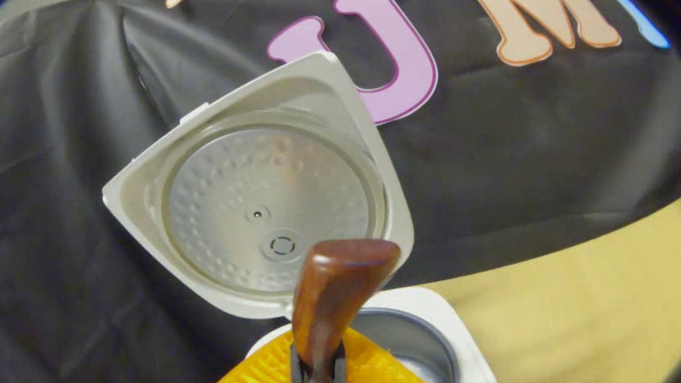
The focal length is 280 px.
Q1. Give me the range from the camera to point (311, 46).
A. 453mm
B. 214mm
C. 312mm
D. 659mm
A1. A. 453mm

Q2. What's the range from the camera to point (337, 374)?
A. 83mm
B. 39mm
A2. A. 83mm

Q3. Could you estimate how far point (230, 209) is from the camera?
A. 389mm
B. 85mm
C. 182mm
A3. C. 182mm

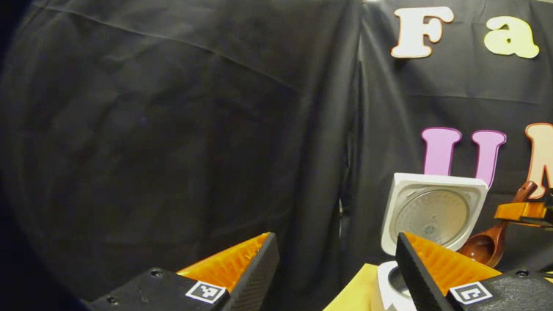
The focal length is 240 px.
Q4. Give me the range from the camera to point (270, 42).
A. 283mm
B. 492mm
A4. B. 492mm

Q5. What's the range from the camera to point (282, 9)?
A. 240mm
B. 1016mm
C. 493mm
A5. C. 493mm

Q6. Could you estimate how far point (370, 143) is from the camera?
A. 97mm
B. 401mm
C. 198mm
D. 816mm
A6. D. 816mm

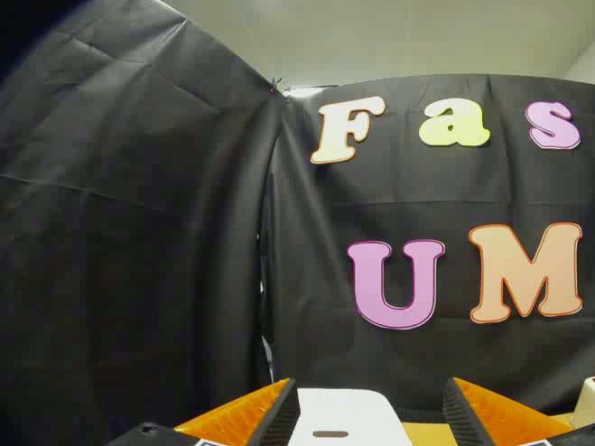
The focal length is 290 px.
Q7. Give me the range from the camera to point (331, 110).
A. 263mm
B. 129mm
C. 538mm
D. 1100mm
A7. D. 1100mm

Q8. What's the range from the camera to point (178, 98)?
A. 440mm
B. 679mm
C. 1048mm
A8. B. 679mm

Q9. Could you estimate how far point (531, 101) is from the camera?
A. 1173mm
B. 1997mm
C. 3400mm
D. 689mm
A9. D. 689mm

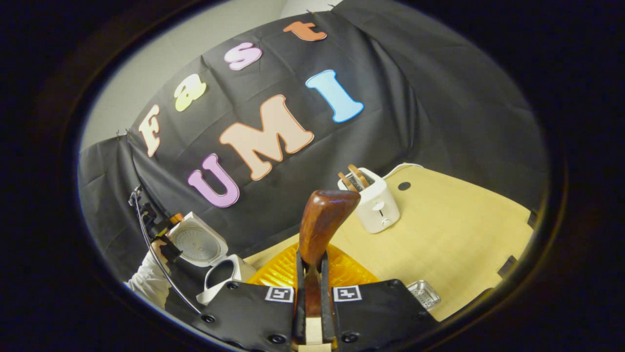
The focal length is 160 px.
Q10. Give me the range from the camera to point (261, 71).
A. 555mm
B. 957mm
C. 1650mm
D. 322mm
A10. A. 555mm

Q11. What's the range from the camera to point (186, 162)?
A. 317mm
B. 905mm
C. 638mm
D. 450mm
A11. C. 638mm

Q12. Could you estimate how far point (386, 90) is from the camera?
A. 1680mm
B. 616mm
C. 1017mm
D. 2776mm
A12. B. 616mm

